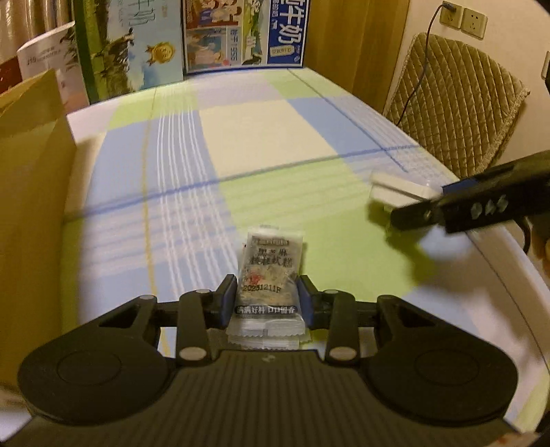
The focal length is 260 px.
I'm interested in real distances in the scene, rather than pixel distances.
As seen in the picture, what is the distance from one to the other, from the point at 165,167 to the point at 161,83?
29.1 centimetres

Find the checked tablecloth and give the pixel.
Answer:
(262, 144)

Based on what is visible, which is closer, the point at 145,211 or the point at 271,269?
the point at 271,269

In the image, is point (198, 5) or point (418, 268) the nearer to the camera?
point (418, 268)

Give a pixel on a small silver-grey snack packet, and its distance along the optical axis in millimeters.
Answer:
(269, 271), 149 millimeters

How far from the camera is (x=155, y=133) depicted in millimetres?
308

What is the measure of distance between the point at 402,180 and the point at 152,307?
18.3 centimetres

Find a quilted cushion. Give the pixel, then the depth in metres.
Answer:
(457, 103), 0.540 metres

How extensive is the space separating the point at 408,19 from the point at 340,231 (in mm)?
921

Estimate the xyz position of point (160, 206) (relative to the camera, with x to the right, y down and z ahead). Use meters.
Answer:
(-0.100, -0.011, 0.223)

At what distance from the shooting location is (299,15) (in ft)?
1.43

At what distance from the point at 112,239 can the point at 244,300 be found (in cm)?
13.7

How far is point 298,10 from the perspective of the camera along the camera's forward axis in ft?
1.40

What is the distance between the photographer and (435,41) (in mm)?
518

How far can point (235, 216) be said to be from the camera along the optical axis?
0.22 metres

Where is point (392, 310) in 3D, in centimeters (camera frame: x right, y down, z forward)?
(4.5, 3.3, 8.1)

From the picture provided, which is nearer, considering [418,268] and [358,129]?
[418,268]

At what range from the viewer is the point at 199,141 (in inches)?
11.65

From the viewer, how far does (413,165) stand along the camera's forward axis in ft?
0.98

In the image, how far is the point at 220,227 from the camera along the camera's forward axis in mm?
211
